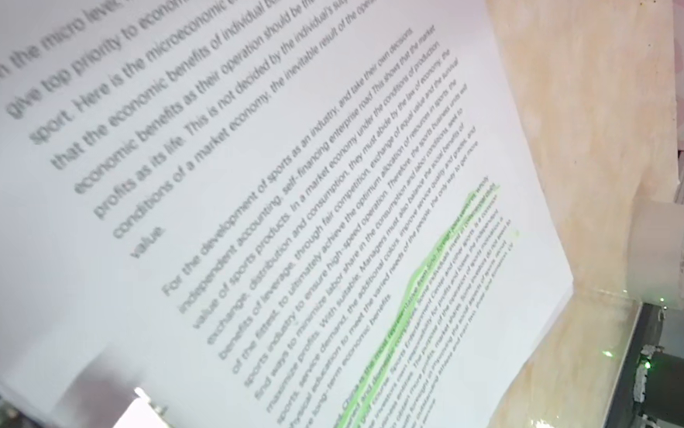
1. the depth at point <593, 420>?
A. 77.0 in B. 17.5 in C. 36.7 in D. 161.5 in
B
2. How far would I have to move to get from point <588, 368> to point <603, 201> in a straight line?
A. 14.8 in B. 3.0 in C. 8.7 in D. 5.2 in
D
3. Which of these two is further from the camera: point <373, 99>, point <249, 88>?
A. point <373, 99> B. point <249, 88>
A
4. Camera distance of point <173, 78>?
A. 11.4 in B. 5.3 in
B
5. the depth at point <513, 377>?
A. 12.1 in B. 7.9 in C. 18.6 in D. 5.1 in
A
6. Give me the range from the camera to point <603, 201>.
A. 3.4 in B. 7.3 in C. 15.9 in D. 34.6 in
C
